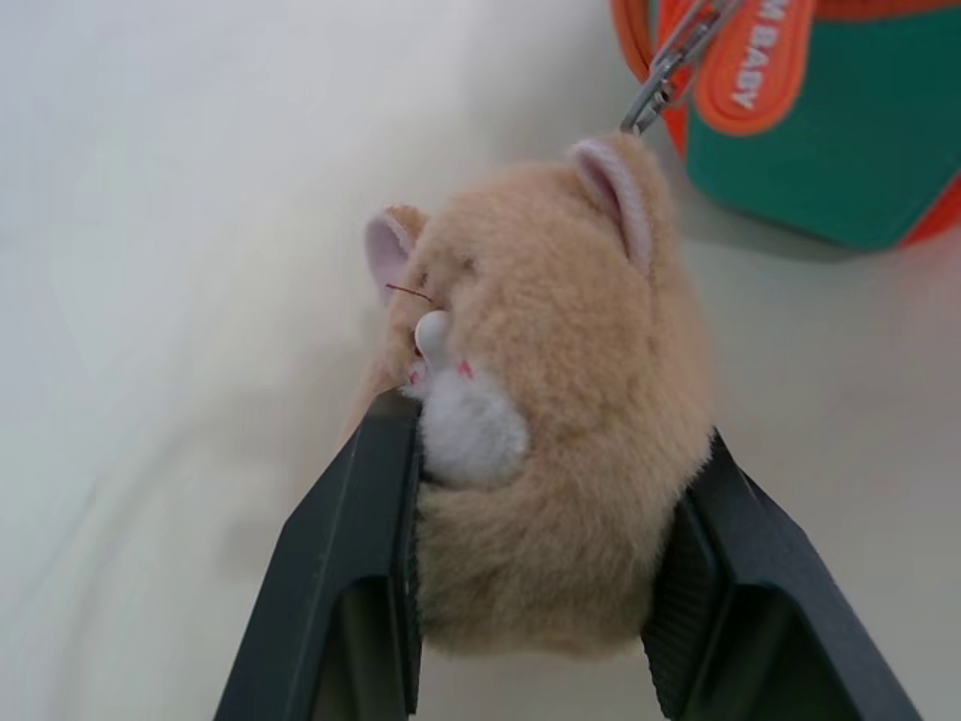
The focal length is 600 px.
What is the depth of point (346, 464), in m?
0.069
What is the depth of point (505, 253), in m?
0.078
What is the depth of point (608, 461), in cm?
6.6
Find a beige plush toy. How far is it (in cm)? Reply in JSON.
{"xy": [547, 452], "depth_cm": 6.8}
